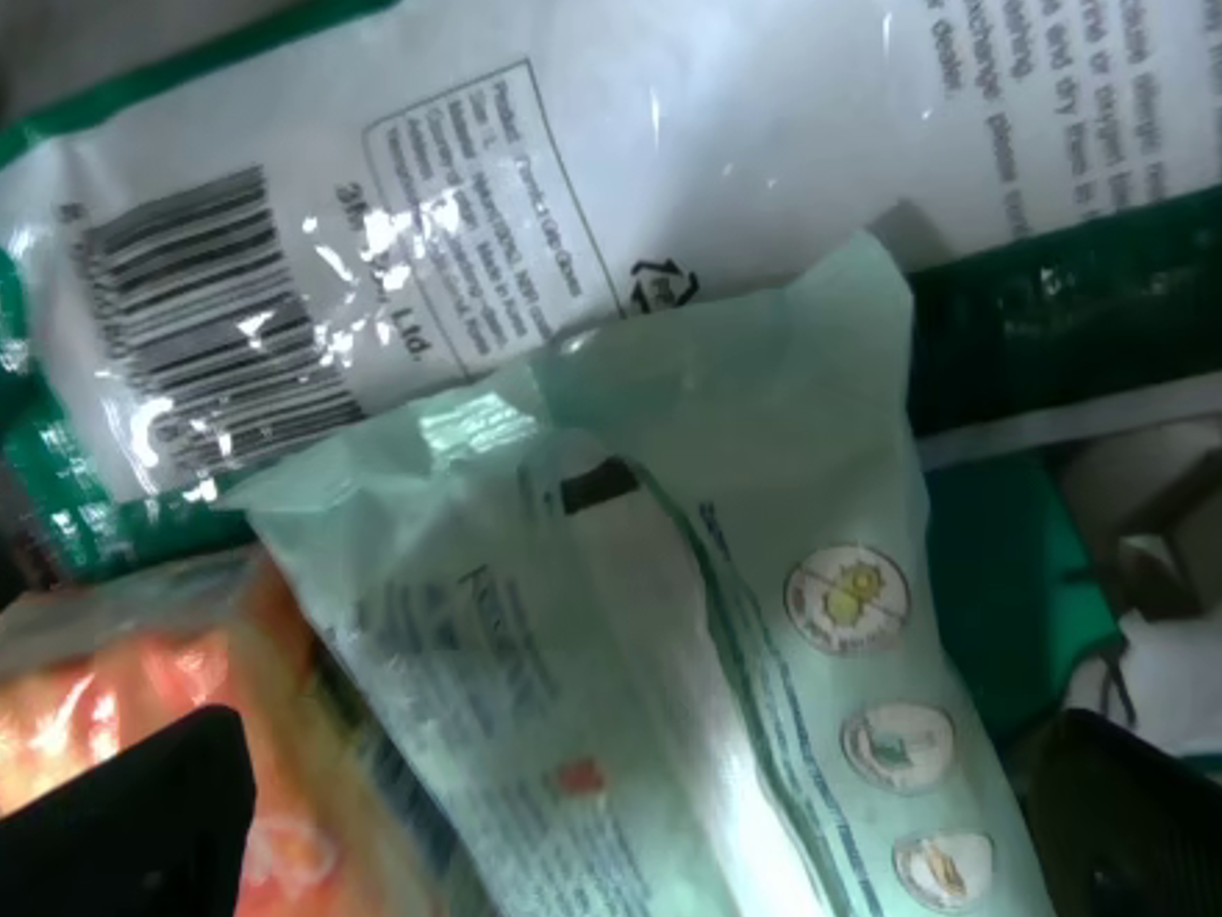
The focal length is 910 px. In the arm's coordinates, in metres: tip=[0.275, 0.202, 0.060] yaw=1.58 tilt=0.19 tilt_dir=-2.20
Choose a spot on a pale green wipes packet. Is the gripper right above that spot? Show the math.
Pale green wipes packet: at (601, 548)
Where the gripper would land: (640, 699)
Gap right in the picture ≈ -0.005 m
Gap up in the picture ≈ 0.019 m
Picture right, in the arm's axes = (cos(yaw), sin(yaw)) = (cos(1.58), sin(1.58)) = (-0.009, 1.000)
Picture up, in the arm's axes = (-sin(yaw), cos(yaw)) = (-1.000, -0.009)
Move = gap right * picture right + gap up * picture up = -0.005 * (-0.009, 1.000) + 0.019 * (-1.000, -0.009) = (-0.019, -0.005) m
New position = tip + move = (0.275, 0.202) + (-0.019, -0.005) = (0.256, 0.197) m
Distance to move = sqrt((-0.019)^2 + (-0.005)^2) = 0.01965 m
Lined up (within 0.02 m)? 0.01965 < 0.02, so yes
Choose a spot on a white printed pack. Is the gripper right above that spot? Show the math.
White printed pack: at (490, 165)
Where the gripper would land: (640, 699)
Gap right in the picture ≈ -0.022 m
Gap up in the picture ≈ 0.058 m
Picture right, in the arm's axes = (cos(yaw), sin(yaw)) = (cos(1.58), sin(1.58)) = (-0.009, 1.000)
Picture up, in the arm's axes = (-sin(yaw), cos(yaw)) = (-1.000, -0.009)
Move = gap right * picture right + gap up * picture up = -0.022 * (-0.009, 1.000) + 0.058 * (-1.000, -0.009) = (-0.058, -0.023) m
New position = tip + move = (0.275, 0.202) + (-0.058, -0.023) = (0.217, 0.179) m
Distance to move = sqrt((-0.058)^2 + (-0.023)^2) = 0.062 m
Lined up (within 0.02 m)? 0.062 >= 0.02, so no
